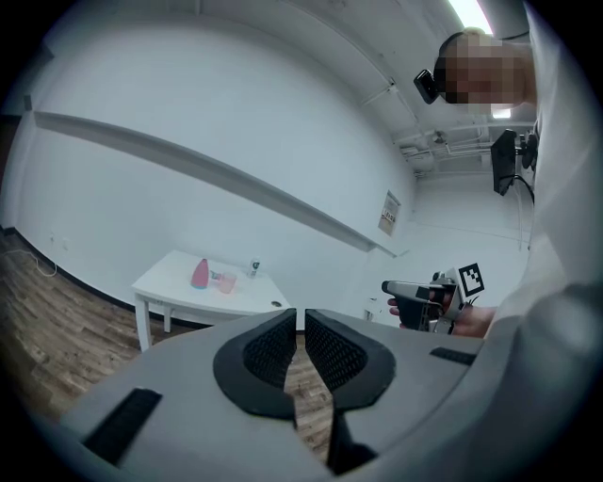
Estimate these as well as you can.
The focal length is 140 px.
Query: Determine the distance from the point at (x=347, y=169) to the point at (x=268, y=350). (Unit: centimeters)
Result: roughly 160.5 centimeters
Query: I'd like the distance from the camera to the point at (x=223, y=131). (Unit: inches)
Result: roughly 31.8 inches
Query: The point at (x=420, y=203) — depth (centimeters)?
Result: roughly 208.9 centimeters
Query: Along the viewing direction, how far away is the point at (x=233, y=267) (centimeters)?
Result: roughly 108.1 centimeters
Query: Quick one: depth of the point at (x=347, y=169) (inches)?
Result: roughly 54.0 inches
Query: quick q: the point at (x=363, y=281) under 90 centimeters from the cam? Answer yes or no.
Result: no
